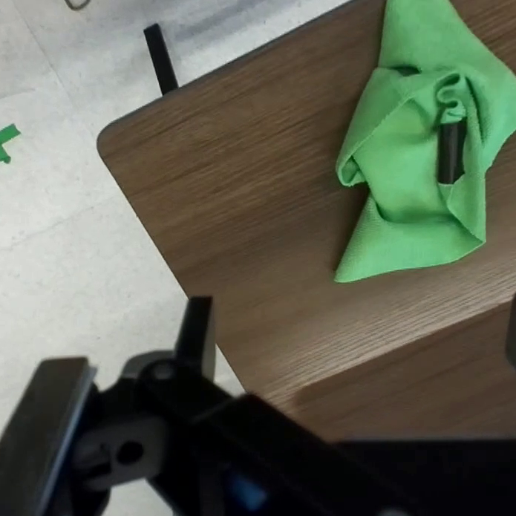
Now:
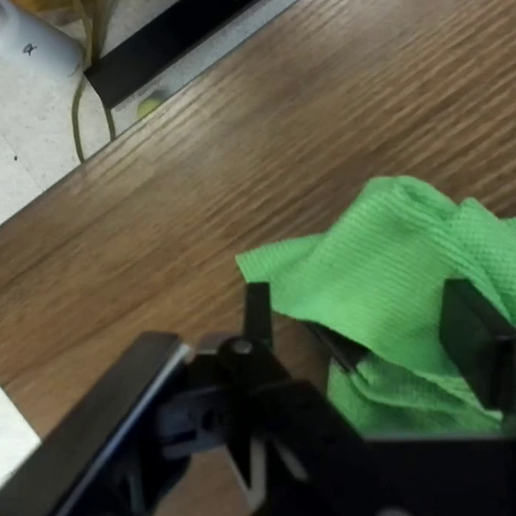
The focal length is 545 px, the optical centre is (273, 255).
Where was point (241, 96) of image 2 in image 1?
[287, 61]
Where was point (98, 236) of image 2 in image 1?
[195, 124]
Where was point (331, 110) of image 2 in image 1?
[332, 77]
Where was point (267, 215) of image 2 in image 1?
[288, 128]
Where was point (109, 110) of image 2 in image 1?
out of view
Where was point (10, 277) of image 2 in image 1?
[141, 139]
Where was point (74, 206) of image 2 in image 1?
[184, 105]
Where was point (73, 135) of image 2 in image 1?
out of view
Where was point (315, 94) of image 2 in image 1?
[326, 67]
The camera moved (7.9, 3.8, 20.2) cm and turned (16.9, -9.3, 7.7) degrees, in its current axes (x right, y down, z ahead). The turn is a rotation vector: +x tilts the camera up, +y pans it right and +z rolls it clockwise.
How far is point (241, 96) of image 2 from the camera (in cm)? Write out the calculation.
In image 1: (287, 61)
Lens distortion: small
Without the rotation = (287, 61) rotated by (-16.9, 9.3, -7.7) degrees = (359, 222)
Disparity in y = 222 - 96 = 126 px
Pixels from centre = 222 - 255 = -33 px
Depth = (focal length * move down - pixels from centre * move ahead) / disparity = (545 * 3.8 - (-33) * 20.2) / 126 = (2071 - (-666.6)) / 126 = 2737.6 / 126 = 21.7 cm
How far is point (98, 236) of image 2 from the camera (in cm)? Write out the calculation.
In image 1: (195, 124)
Lens distortion: small
Without the rotation = (195, 124) rotated by (-16.9, 9.3, -7.7) degrees = (280, 293)
Disparity in x = 280 - 98 = 182 px
Pixels from centre = 280 - 273 = 7 px
Depth = (focal length * move right - pixels from centre * move ahead) / disparity = (545 * 7.9 - 7 * 20.2) / 182 = (4305.5 - 141.4) / 182 = 4164.1 / 182 = 22.9 cm
